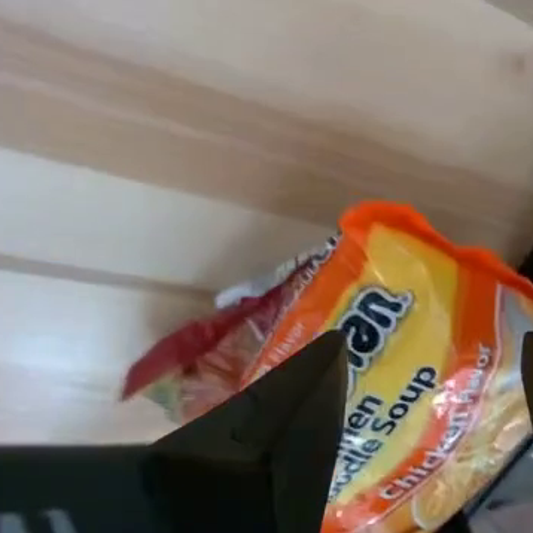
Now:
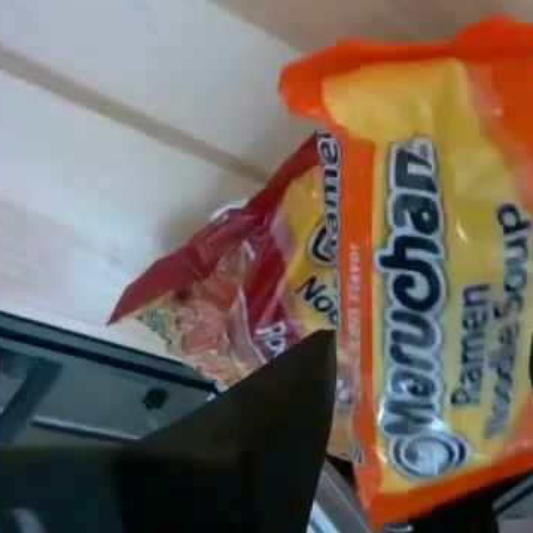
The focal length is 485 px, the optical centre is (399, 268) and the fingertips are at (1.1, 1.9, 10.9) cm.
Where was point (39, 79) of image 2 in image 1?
[14, 267]
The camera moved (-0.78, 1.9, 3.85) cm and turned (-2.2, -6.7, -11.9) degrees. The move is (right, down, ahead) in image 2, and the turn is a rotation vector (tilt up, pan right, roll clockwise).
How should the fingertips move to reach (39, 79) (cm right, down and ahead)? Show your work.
Same point in image 1: (14, 267)
Lens distortion: small
Without the rotation = (14, 267) rotated by (2.2, 6.7, 11.9) degrees = (107, 181)
Disparity in y = 181 - 79 = 102 px
Pixels from centre = 181 - 268 = -87 px
Depth = (focal length * move down - pixels from centre * move ahead) / disparity = (485 * 1.9 - (-87) * 3.85) / 102 = (921.5 - (-334.95)) / 102 = 1256.45 / 102 = 12.3 cm
Right of the camera: about -9.3 cm
Down from the camera: about -4.9 cm
Offset = (right, down, depth) - fingertips = (-9.3, -4.9, 12.3) - (1.1, 1.9, 10.9) = (-10.4, -6.8, 1.4) cm
Between the fingers? no
